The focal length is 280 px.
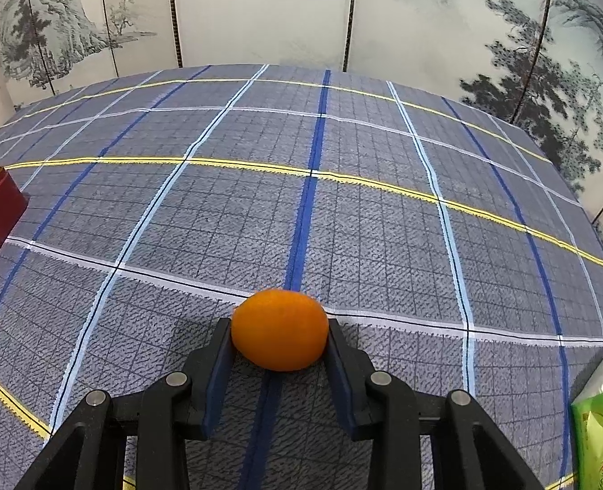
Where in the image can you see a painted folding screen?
[261, 0]

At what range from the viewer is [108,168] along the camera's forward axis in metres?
0.20

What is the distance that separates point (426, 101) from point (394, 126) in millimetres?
155

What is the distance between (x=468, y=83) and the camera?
20.96 inches

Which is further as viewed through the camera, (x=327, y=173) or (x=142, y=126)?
(x=142, y=126)

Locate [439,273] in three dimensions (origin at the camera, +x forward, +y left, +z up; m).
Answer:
(0.156, -0.086, -0.017)

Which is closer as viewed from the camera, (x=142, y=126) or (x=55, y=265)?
(x=55, y=265)

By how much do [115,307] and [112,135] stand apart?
0.22m

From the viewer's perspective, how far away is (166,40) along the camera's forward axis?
0.62 metres

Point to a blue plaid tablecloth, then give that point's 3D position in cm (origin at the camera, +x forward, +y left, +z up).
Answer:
(369, 230), at (17.2, -4.3, 1.0)

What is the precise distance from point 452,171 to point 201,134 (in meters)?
0.24

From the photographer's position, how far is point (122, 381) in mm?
99

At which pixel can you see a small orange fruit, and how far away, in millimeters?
(280, 330), 95 millimeters

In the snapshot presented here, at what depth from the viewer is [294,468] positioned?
0.09 metres

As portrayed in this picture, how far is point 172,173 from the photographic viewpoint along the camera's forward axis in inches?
7.69

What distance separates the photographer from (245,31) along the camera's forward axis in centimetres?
58.8

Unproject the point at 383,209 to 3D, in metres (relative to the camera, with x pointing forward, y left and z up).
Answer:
(0.186, -0.057, 0.025)

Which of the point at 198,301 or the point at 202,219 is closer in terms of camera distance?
the point at 198,301

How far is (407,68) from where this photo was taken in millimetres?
584

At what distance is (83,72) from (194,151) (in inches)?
50.65
